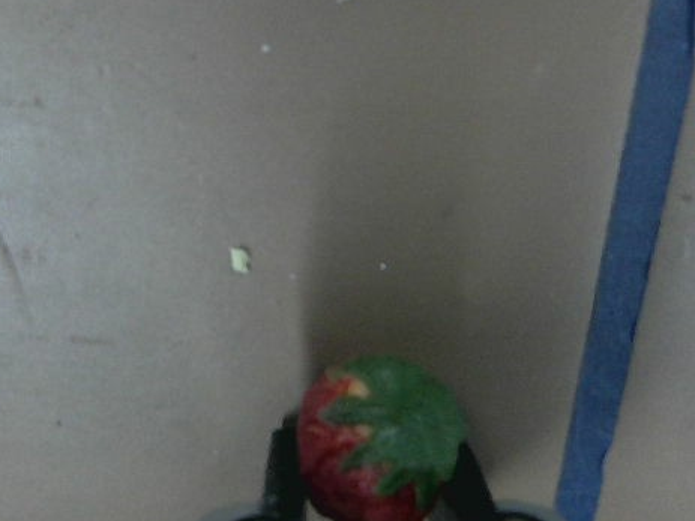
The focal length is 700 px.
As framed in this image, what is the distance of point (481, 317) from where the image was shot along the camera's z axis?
0.480ft

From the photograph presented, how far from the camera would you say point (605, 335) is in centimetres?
14.9

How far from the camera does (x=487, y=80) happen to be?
0.419ft

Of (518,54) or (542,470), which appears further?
(542,470)

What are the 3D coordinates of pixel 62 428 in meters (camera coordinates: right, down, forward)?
(-0.063, 0.037, 0.155)

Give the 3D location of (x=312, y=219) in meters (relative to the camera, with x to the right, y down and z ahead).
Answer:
(-0.007, -0.008, 0.137)

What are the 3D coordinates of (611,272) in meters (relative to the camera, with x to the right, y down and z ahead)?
(0.053, 0.002, 0.143)

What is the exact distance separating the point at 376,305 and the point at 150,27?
69mm

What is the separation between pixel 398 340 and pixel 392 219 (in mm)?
27

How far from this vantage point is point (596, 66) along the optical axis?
12.7 cm

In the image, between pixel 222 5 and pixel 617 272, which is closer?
pixel 222 5

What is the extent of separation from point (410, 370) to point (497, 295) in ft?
0.077

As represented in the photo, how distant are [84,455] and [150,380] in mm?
26

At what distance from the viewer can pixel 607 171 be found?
13.5 centimetres

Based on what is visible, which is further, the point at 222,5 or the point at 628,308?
the point at 628,308

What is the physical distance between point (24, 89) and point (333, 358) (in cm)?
8.1

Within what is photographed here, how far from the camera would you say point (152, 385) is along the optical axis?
151 millimetres

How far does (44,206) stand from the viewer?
5.29 inches

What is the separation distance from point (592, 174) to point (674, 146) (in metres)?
0.016

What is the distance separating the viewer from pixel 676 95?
0.130 m

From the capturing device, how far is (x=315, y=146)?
13.1 cm
